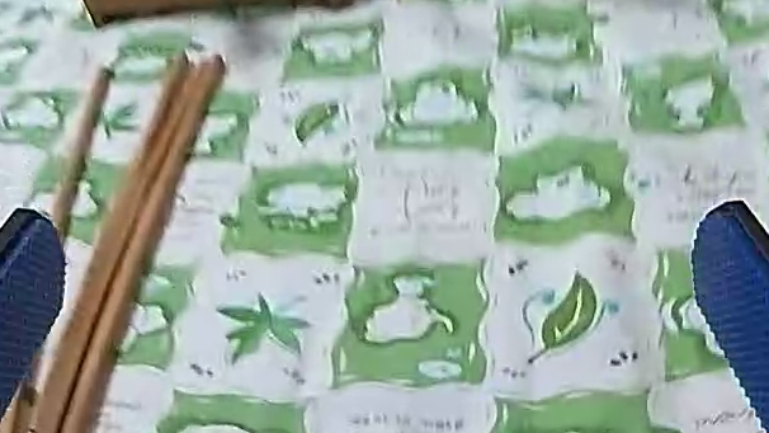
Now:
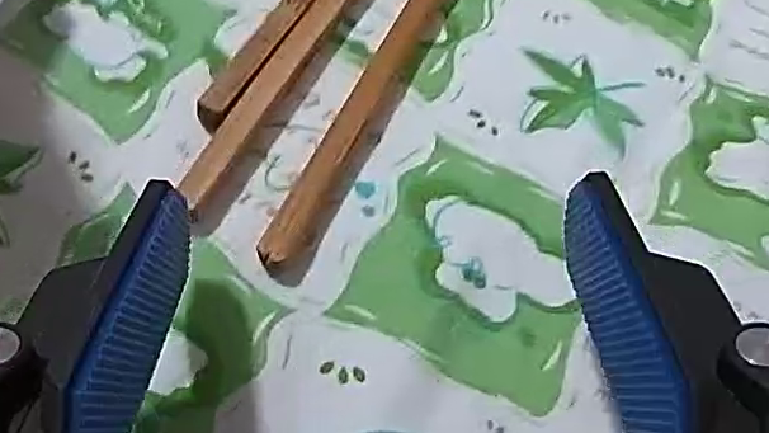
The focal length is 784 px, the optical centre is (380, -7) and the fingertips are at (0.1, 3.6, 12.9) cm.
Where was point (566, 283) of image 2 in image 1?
out of view
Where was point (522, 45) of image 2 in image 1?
[216, 305]
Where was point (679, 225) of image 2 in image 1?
[351, 383]
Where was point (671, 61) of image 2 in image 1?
[326, 268]
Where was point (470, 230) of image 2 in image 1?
out of view
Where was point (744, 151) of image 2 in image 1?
[392, 310]
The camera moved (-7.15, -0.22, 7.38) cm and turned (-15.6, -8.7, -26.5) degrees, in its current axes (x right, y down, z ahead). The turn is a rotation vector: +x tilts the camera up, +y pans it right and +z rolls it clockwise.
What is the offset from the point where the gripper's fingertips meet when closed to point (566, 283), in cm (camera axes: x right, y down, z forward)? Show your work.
Match in image 1: out of view, so can't triangulate
Depth by eye: about 13.4 cm
Right of the camera: about 3.4 cm
Down from the camera: about 5.3 cm
Offset = (right, down, depth) - fingertips = (3.4, 5.3, 13.4) - (0.1, 3.6, 12.9) = (3.3, 1.7, 0.5) cm
Would the fingertips close on that exact spot? maybe
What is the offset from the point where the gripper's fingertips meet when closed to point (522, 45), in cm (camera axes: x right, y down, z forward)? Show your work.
Match in image 1: (216, 305)
Lens distortion: too large to triangulate
Depth by eye: about 17.5 cm
Right of the camera = (x - centre x) * depth / focal length = (522 - 380) * 17.5 / 784 = 3.2 cm
Down from the camera = (y - centre y) * depth / focal length = (45 - (-7)) * 17.5 / 784 = 1.2 cm
Offset = (right, down, depth) - fingertips = (3.2, 1.2, 17.5) - (0.1, 3.6, 12.9) = (3.1, -2.4, 4.6) cm
Would the fingertips close on that exact spot? no
